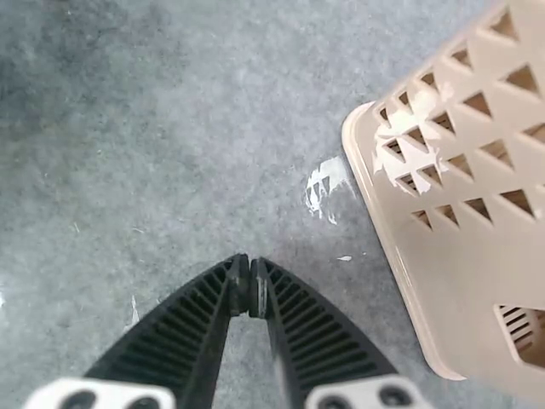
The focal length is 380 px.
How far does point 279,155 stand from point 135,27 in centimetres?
8.8

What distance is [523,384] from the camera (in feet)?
0.442

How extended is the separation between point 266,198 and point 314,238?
0.098ft

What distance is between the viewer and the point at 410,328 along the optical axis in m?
0.189

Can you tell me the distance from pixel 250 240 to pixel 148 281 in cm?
4.7

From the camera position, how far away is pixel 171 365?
83 mm

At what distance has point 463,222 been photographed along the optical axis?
136mm

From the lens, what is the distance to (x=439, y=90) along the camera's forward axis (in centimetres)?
12.7

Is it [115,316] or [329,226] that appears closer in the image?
[115,316]

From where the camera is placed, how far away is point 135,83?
17.3cm

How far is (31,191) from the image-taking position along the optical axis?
155 mm

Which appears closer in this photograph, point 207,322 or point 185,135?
point 207,322

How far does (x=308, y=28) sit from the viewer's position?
202mm

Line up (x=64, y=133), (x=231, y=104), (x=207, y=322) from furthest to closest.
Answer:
1. (x=231, y=104)
2. (x=64, y=133)
3. (x=207, y=322)

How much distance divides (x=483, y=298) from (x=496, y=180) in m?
0.048

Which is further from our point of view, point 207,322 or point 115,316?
point 115,316

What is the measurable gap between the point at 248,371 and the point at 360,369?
96mm

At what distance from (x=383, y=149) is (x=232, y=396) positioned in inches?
4.86

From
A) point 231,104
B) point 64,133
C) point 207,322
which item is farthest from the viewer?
point 231,104

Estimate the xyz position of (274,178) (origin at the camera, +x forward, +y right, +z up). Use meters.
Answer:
(0.183, -0.003, 0.013)

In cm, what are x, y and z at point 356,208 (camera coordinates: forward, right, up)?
(19.2, 3.8, -0.2)

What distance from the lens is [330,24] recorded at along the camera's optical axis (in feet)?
0.677

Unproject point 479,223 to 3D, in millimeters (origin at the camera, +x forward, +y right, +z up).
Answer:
(130, 67, -6)
